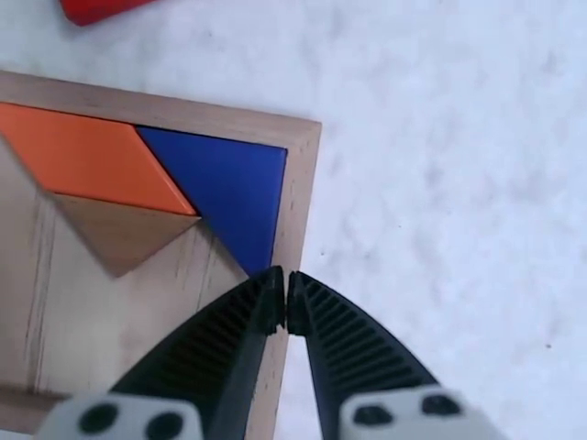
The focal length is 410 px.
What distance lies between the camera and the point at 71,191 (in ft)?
0.447

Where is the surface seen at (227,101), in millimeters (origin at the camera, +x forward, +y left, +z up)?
(142, 26, 41)

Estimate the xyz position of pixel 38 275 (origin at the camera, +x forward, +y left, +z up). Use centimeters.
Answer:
(14.7, 9.3, -2.0)

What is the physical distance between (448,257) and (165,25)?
126 mm

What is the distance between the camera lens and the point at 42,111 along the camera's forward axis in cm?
13.4

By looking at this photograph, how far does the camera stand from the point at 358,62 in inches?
5.58

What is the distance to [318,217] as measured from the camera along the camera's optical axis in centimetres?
14.6

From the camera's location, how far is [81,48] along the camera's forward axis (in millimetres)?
141

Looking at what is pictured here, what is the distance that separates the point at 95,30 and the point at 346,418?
5.62 inches

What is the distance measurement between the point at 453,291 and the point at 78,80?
15.0cm

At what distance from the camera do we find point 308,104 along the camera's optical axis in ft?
0.468

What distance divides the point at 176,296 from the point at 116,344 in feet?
0.092

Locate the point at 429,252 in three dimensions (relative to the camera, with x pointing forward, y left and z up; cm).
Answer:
(14.8, -4.6, -1.2)

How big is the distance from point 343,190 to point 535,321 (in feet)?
0.277

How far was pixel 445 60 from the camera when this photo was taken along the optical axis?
14.2 cm

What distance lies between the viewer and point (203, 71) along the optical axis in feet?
0.464

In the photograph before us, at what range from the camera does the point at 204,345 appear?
97mm
